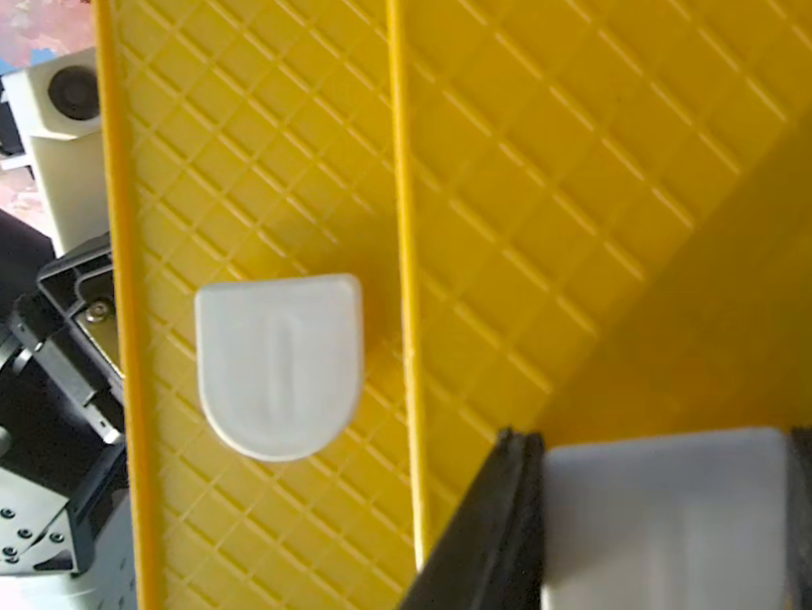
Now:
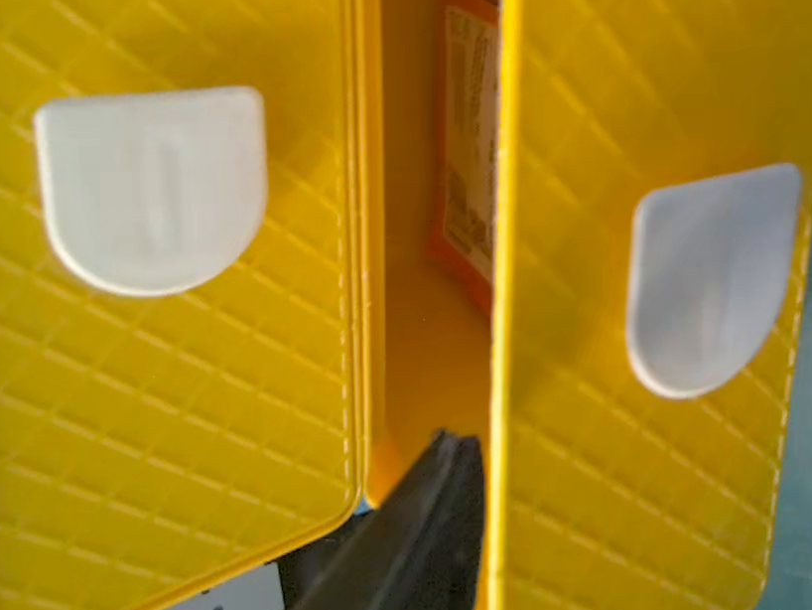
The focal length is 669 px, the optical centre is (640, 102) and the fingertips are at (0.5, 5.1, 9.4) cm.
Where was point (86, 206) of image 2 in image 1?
[225, 375]
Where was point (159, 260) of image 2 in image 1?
[275, 429]
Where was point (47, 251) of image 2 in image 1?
[205, 410]
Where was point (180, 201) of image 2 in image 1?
[292, 375]
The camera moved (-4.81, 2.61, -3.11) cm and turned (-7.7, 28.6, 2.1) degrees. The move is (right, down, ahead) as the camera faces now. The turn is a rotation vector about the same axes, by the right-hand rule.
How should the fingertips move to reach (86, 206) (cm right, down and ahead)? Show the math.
Same point in image 1: (225, 375)
Lens distortion: small
Without the rotation = (225, 375) rotated by (7.7, -28.6, -2.1) degrees = (-445, 448)
Disparity in x = -445 - 86 = -531 px
Pixels from centre = -445 - 640 = -1085 px
Depth = (focal length × move right - pixels from centre × move ahead) / disparity = (669 × (-4.81) - (-1085) × (-3.11)) / (-531) = (-3217.89 - 3374.35) / (-531) = -6592.24 / (-531) = 12.4 cm
Right of the camera = (x - centre x) × depth / focal length = (86 - 640) × 12.4 / 669 = -10.3 cm
Down from the camera = (y - centre y) × depth / focal length = (206 - 102) × 12.4 / 669 = 1.9 cm
From the fingertips = (right, down, depth) - fingertips = (-10.3, 1.9, 12.4) - (0.5, 5.1, 9.4) = (-10.8, -3.2, 3.0) cm
Between the fingers? no
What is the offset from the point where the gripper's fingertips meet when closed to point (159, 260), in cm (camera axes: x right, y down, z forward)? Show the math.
Same point in image 1: (275, 429)
Lens distortion: small
Without the rotation = (275, 429) rotated by (7.7, -28.6, -2.1) degrees = (-305, 499)
Disparity in x = -305 - 159 = -464 px
Pixels from centre = -305 - 640 = -945 px
Depth = (focal length × move right - pixels from centre × move ahead) / disparity = (669 × (-4.81) - (-945) × (-3.11)) / (-464) = (-3217.89 - 2938.95) / (-464) = -6156.84 / (-464) = 13.3 cm
Right of the camera ≈ -9.6 cm
Down from the camera ≈ 2.9 cm
From the fingertips = (right, down, depth) - fingertips = (-9.6, 2.9, 13.3) - (0.5, 5.1, 9.4) = (-10.1, -2.2, 3.9) cm
Between the fingers? no
